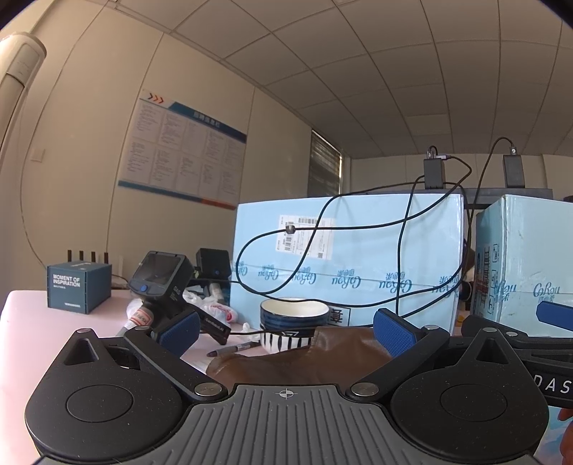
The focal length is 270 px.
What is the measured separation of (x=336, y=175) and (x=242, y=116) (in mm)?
2070

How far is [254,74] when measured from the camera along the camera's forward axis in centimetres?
221.3

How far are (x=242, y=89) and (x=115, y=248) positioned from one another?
1886 mm

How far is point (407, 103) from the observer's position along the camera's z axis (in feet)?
7.87

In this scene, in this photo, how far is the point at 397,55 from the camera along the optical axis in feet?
5.51

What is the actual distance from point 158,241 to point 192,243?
1.001 feet

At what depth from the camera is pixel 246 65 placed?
2075 millimetres

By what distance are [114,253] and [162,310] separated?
58.57 inches

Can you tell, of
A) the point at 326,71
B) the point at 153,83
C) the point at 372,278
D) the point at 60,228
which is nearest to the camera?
the point at 372,278

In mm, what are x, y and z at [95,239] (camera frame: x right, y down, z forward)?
(-1200, -47, 1366)

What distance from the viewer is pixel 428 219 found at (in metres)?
0.35

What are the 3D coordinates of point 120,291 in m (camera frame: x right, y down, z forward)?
(-0.501, 0.135, 0.687)

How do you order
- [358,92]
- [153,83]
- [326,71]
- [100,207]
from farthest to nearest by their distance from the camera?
[358,92] → [326,71] → [153,83] → [100,207]

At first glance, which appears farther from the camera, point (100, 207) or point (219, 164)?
point (219, 164)

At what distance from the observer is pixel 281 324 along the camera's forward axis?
14.80 inches

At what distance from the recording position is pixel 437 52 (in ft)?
4.90

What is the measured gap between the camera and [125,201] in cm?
152.3

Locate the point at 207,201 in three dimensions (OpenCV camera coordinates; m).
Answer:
(-0.648, -0.368, 2.101)

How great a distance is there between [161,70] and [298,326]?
84.48 inches

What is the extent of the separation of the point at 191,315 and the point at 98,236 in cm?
169.9

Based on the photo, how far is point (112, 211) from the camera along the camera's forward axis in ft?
4.77

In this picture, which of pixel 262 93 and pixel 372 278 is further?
pixel 262 93

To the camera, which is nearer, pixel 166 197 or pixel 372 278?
pixel 372 278
